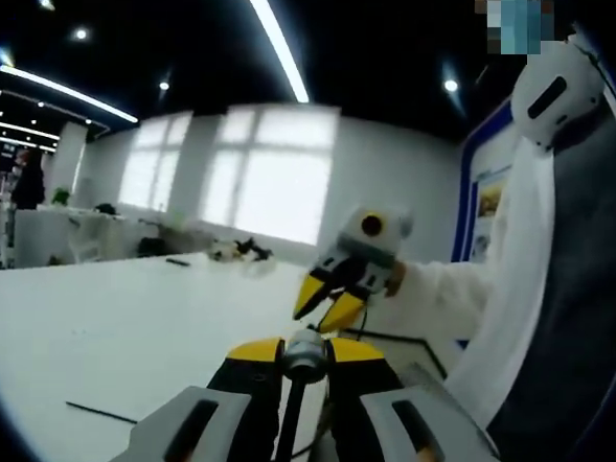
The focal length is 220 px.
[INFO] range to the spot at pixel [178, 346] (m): 0.45
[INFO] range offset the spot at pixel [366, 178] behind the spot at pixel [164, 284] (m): 1.61
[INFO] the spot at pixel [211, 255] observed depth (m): 1.60
